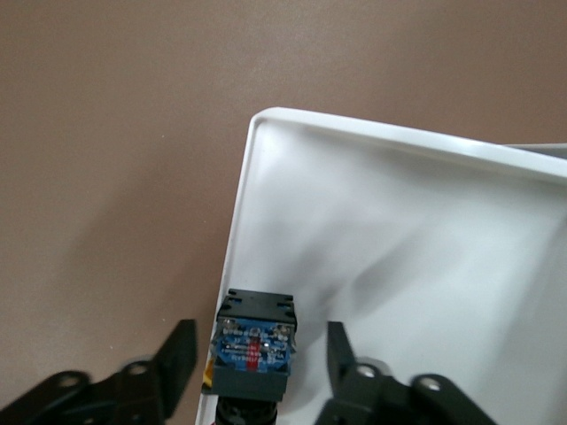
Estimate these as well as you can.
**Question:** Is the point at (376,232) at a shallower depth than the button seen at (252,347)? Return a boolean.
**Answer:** false

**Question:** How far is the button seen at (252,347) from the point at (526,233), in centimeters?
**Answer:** Roughly 15.1 centimeters in a straight line.

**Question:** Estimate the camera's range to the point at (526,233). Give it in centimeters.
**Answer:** The camera is 17.7 centimeters from the point at (526,233).

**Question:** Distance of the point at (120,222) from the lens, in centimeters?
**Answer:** That's 31.4 centimeters.

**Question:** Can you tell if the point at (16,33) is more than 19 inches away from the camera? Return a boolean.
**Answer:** false

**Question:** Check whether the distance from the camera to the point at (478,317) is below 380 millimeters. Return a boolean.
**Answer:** true

